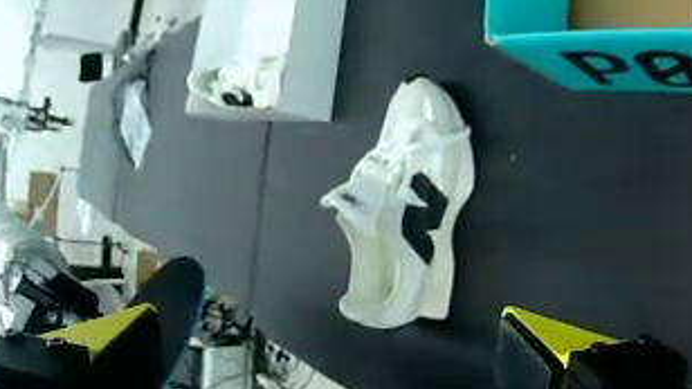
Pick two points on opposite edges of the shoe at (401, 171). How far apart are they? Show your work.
Physical span ≈ 28.2 cm
Edge pixels: (370, 327), (420, 80)
Apparent span = sqrt((420 - 370)^2 + (327 - 80)^2) = 252 px
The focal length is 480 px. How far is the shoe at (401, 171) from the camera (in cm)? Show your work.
Depth = focal length * physical span / apparent span = 480 * 28.2 / 252 = 53.7 cm
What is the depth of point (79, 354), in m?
0.081
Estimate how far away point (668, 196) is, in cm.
34.5
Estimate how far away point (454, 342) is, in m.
0.509
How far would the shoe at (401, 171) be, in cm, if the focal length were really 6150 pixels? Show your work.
Depth = focal length * physical span / apparent span = 6150 * 28.2 / 252 = 688.2 cm
